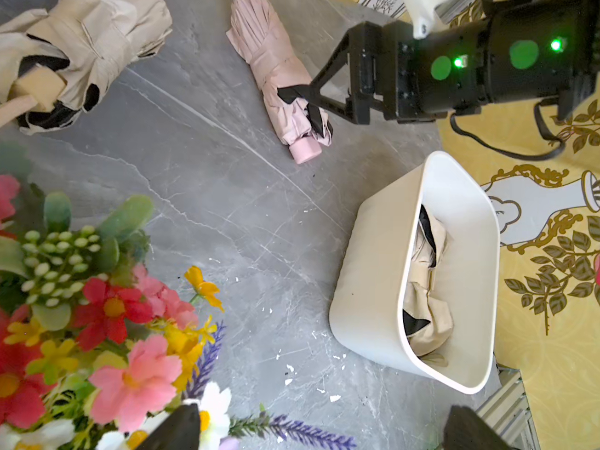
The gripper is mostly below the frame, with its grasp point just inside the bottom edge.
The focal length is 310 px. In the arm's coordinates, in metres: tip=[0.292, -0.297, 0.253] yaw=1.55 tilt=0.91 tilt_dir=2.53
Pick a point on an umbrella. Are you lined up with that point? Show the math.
Umbrella: at (259, 37)
Spot straight below the gripper: (168, 362)
Gap right in the picture ≈ 0.053 m
Gap up in the picture ≈ 0.340 m
Picture right, in the arm's axes = (cos(yaw), sin(yaw)) = (cos(1.55), sin(1.55)) = (0.021, 1.000)
Picture up, in the arm's axes = (-sin(yaw), cos(yaw)) = (-1.000, 0.021)
Move = gap right × picture right + gap up × picture up = 0.053 × (0.021, 1.000) + 0.340 × (-1.000, 0.021) = (-0.339, 0.060) m
Goal = tip + move = (0.292, -0.297) + (-0.339, 0.060) = (-0.047, -0.237) m
Length of the move = √((-0.339)² + 0.060²) = 0.344 m
Lined up (within 0.02 m)? 0.344 ≥ 0.02, so no
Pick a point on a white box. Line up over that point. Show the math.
White box: at (367, 304)
Spot straight below the gripper: (168, 362)
Gap right in the picture ≈ 0.175 m
Gap up in the picture ≈ 0.052 m
Picture right, in the arm's axes = (cos(yaw), sin(yaw)) = (cos(1.55), sin(1.55)) = (0.021, 1.000)
Picture up, in the arm's axes = (-sin(yaw), cos(yaw)) = (-1.000, 0.021)
Move = gap right × picture right + gap up × picture up = 0.175 × (0.021, 1.000) + 0.052 × (-1.000, 0.021) = (-0.048, 0.176) m
Goal = tip + move = (0.292, -0.297) + (-0.048, 0.176) = (0.244, -0.121) m
Length of the move = √((-0.048)² + 0.176²) = 0.182 m
Lined up to begin with (within 0.02 m)? 0.182 ≥ 0.02, so no
